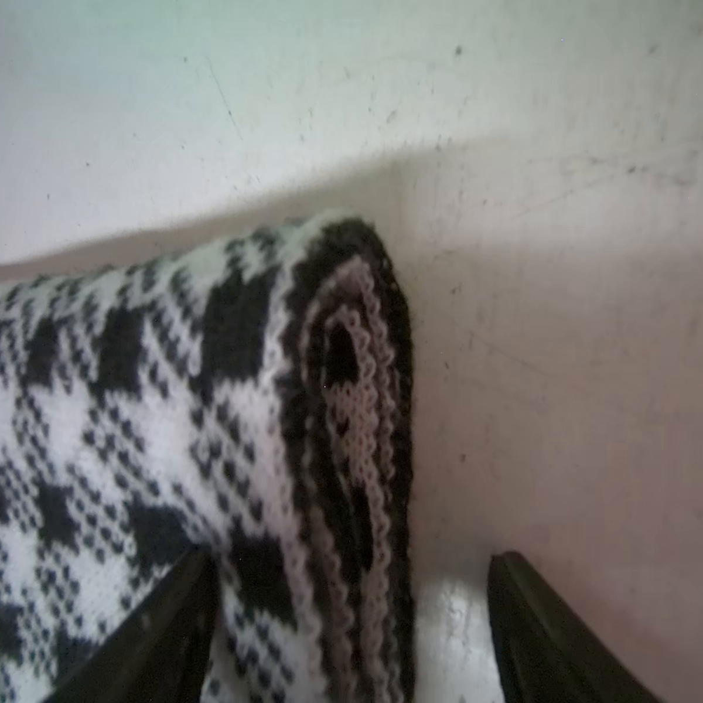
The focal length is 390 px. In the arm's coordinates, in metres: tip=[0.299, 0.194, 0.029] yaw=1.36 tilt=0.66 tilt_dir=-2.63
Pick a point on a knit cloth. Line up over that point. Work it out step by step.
Knit cloth: at (77, 426)
Spot straight below the gripper: (387, 551)
Gap right in the picture ≈ -0.069 m
Gap up in the picture ≈ 0.032 m
Picture right, in the arm's axes = (cos(yaw), sin(yaw)) = (cos(1.36), sin(1.36)) = (0.209, 0.978)
Picture up, in the arm's axes = (-sin(yaw), cos(yaw)) = (-0.978, 0.209)
Move = gap right × picture right + gap up × picture up = -0.069 × (0.209, 0.978) + 0.032 × (-0.978, 0.209) = (-0.046, -0.061) m
Goal = tip + move = (0.299, 0.194) + (-0.046, -0.061) = (0.253, 0.133) m
Distance to move = √((-0.046)² + (-0.061)²) = 0.076 m
Lined up to begin with (within 0.02 m)? 0.076 ≥ 0.02, so no
